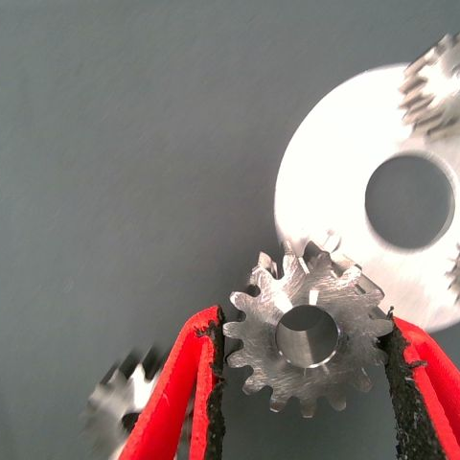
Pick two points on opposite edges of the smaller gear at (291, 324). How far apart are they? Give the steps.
Physical size ≈ 3.6 cm
Opposite edges: (235, 292), (364, 366)
Apparent size = √((364 - 235)² + (366 - 292)²) = 149 px
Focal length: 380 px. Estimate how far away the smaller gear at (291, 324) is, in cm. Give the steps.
Depth = focal length · physical size / apparent size = 380 · 3.6 / 149 = 9.2 cm
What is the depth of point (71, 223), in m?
0.19
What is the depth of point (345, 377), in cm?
8.9
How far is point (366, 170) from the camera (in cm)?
19.1
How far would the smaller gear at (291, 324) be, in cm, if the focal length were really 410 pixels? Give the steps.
Depth = focal length · physical size / apparent size = 410 · 3.6 / 149 = 9.9 cm
